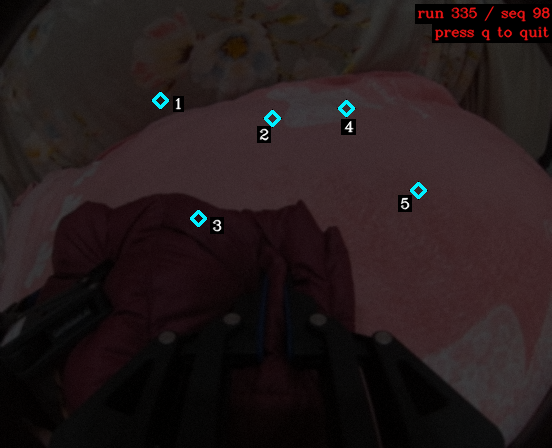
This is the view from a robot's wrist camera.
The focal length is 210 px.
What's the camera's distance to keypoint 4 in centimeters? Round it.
34 cm
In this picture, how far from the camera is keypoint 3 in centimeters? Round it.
12 cm
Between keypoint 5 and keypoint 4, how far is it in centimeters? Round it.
25 cm
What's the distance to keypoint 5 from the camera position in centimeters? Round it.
17 cm
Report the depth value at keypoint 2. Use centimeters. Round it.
35 cm
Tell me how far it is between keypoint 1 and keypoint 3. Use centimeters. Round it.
51 cm
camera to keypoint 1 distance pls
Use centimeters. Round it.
42 cm
